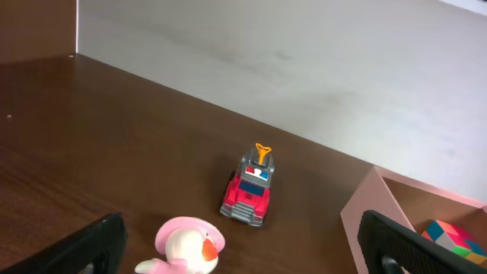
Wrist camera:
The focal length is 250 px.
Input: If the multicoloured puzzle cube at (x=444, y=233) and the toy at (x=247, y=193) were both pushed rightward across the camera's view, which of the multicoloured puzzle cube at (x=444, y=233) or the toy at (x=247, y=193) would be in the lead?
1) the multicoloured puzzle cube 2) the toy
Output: 1)
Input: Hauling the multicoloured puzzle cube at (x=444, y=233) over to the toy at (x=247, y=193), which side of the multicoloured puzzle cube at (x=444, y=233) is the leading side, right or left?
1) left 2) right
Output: 1)
